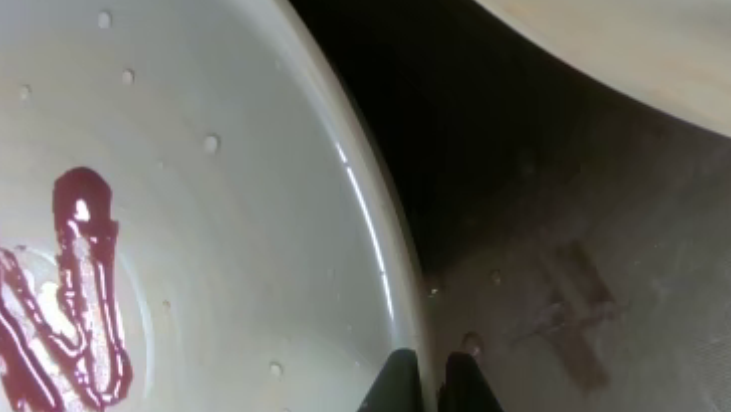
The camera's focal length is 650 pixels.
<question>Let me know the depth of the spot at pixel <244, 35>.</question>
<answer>0.105 meters.</answer>
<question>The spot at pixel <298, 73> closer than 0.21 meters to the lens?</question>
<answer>Yes.</answer>
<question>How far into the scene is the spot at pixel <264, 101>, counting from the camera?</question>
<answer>0.106 meters.</answer>
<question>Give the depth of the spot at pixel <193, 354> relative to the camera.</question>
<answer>0.123 meters.</answer>
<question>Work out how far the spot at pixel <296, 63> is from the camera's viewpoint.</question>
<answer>0.102 meters.</answer>
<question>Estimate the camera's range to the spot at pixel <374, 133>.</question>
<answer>0.113 meters.</answer>
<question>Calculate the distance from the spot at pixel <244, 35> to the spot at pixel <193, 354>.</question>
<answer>0.058 meters.</answer>
